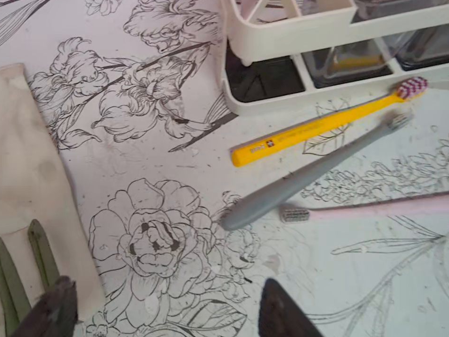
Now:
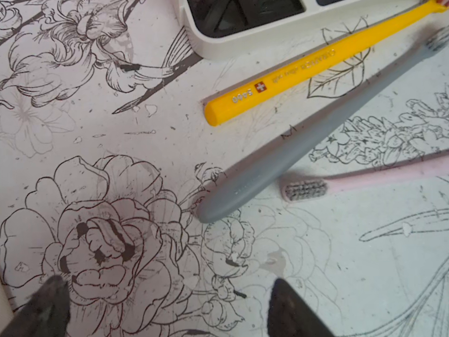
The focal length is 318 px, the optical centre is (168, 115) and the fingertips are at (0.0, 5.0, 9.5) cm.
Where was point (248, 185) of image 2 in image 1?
[257, 209]
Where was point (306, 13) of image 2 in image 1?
[306, 92]
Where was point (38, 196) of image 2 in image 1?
[116, 202]
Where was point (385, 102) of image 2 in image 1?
[356, 162]
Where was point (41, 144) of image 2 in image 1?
[119, 168]
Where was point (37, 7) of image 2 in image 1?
[119, 73]
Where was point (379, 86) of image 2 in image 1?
[353, 150]
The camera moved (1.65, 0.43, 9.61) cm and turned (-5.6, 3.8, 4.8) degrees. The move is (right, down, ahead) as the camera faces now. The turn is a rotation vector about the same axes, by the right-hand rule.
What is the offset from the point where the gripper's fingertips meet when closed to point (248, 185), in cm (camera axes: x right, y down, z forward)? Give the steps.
Match in image 1: (257, 209)
Lens distortion: small, but non-square pixels can throw off triangulation
Estimated depth ≈ 16.9 cm
Right of the camera ≈ 4.3 cm
Down from the camera ≈ 3.5 cm
From the fingertips = (right, down, depth) - fingertips = (4.3, 3.5, 16.9) - (0.0, 5.0, 9.5) = (4.3, -1.5, 7.4) cm
Is that point where the fingertips would close? no
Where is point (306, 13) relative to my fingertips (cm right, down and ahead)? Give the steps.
Match in image 1: (306, 92)
Lens distortion: small, but non-square pixels can throw off triangulation
Estimated depth ≈ 19.0 cm
Right of the camera ≈ 8.3 cm
Down from the camera ≈ -5.7 cm
From the fingertips = (right, down, depth) - fingertips = (8.3, -5.7, 19.0) - (0.0, 5.0, 9.5) = (8.3, -10.7, 9.5) cm
Is that point where the fingertips would close? no
